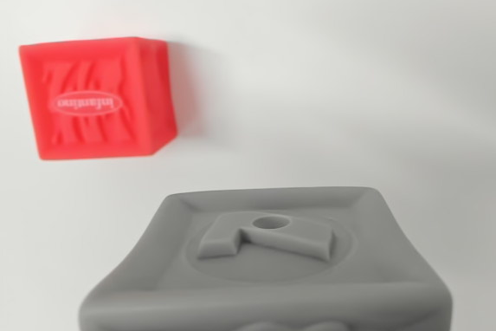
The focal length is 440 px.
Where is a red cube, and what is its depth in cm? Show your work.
Location: (99, 94)
Endpoints: (29, 103), (170, 93)
Span in the image = √((170 - 29)² + (103 - 93)²) = 141 px
True span ≈ 6.8 cm
Distance from the camera = focal length × true span / span in the image = 440 × 6.8 / 141 = 21.2 cm
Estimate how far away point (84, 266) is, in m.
0.28
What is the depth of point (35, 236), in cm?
27.8
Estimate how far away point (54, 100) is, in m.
0.20
